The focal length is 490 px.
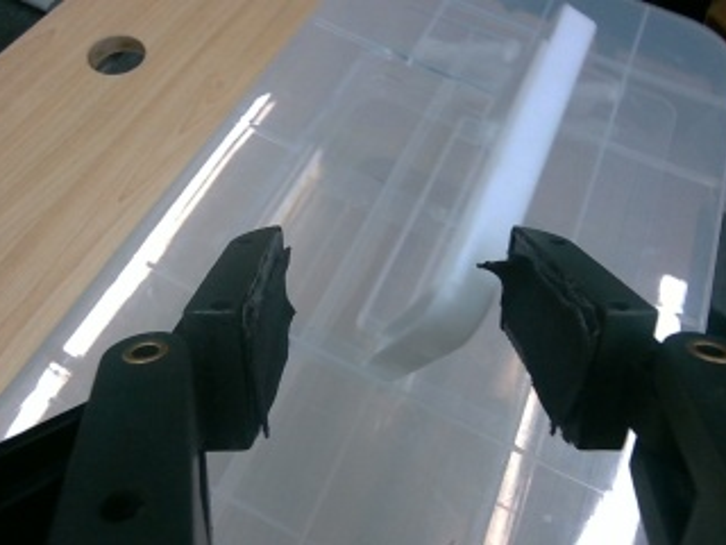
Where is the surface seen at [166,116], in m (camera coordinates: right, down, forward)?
(-0.162, -0.129, 0.406)

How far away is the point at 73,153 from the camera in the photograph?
15.05 inches

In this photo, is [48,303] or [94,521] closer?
[94,521]

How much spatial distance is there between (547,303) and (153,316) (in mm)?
288

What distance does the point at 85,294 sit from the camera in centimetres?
33.3

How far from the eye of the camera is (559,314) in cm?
8.7

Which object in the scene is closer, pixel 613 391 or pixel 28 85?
pixel 613 391

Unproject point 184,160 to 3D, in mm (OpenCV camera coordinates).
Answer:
(-141, -89, 388)

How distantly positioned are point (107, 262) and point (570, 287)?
0.337m

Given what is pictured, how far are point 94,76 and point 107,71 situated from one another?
0.013m

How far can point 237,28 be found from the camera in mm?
459

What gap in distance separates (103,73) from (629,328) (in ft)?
1.562

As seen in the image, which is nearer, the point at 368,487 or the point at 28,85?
the point at 368,487

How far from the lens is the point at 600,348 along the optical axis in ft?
0.251

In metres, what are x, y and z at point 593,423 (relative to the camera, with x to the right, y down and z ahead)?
(0.038, 0.025, 0.081)

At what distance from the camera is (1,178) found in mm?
367

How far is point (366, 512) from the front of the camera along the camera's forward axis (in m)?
0.276

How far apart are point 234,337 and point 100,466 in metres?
0.028

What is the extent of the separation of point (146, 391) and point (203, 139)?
370mm

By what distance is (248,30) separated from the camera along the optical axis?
45.9cm

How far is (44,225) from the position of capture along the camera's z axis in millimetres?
353

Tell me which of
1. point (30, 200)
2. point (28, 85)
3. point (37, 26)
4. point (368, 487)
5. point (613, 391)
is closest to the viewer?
point (613, 391)

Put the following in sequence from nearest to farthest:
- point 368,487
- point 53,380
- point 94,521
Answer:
1. point 94,521
2. point 368,487
3. point 53,380
